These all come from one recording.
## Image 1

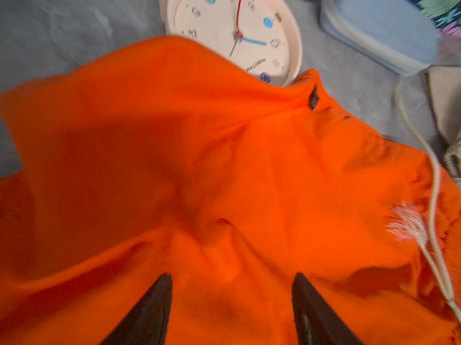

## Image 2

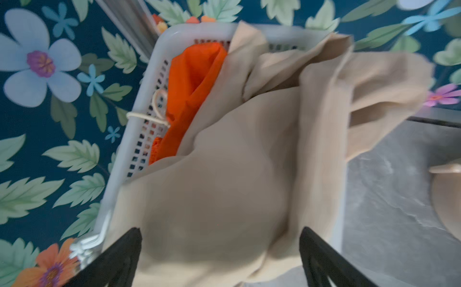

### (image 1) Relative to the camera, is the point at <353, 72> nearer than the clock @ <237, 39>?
no

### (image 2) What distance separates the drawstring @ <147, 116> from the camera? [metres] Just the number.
0.214

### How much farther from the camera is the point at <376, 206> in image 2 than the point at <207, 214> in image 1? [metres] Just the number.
0.089

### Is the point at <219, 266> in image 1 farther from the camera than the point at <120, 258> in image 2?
yes

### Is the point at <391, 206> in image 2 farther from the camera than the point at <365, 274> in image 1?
yes

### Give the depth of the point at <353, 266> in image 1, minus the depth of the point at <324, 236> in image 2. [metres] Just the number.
0.086

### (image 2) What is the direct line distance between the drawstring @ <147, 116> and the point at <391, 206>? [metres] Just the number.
0.377

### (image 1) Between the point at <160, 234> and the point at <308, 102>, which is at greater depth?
point at <308, 102>

